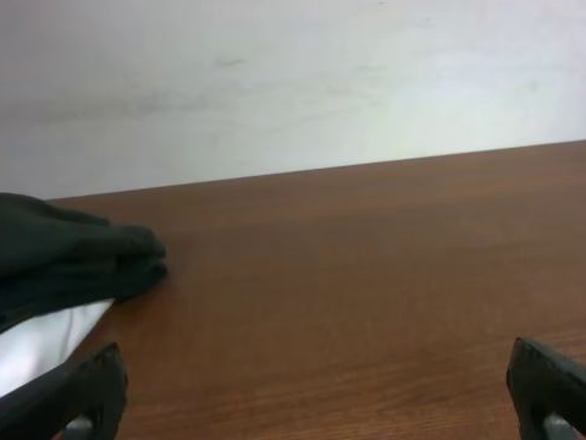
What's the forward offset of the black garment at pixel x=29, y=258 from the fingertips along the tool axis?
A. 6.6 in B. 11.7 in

A

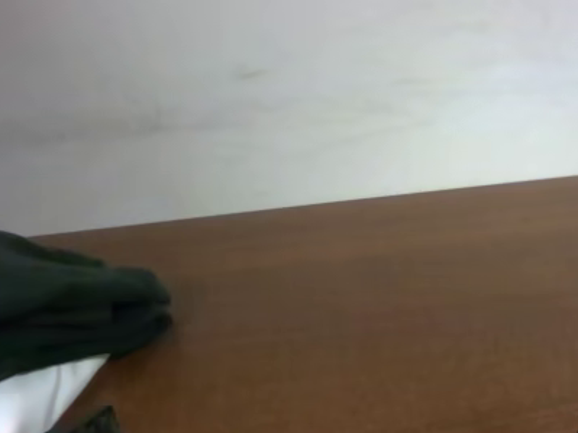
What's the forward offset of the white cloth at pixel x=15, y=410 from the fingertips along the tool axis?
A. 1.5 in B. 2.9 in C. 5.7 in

C

